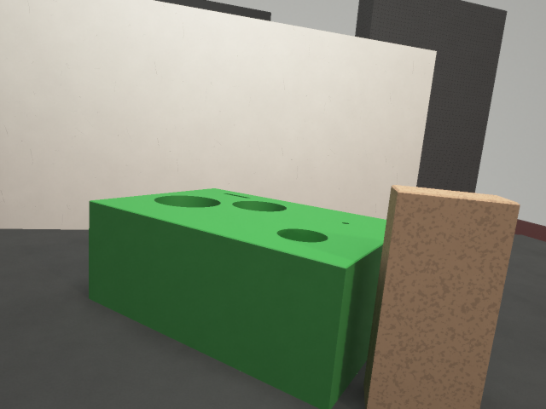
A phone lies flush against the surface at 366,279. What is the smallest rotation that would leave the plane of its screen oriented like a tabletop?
90 degrees
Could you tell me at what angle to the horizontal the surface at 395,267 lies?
90 degrees
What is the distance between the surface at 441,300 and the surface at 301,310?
6 centimeters
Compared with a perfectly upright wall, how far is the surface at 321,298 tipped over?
0 degrees
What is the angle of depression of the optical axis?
10 degrees
